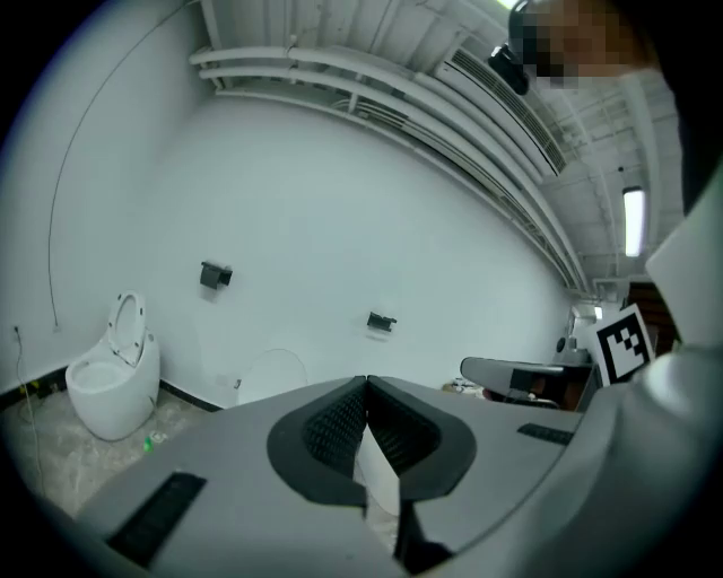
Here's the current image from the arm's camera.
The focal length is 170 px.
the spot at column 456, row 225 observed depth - 52.6 inches
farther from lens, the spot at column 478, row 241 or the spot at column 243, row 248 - The spot at column 478, row 241
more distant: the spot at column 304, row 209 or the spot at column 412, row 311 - The spot at column 412, row 311
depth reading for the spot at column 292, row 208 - 39.4 inches
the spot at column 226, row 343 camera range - 36.3 inches
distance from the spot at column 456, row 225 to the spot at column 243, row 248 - 65.0 inches
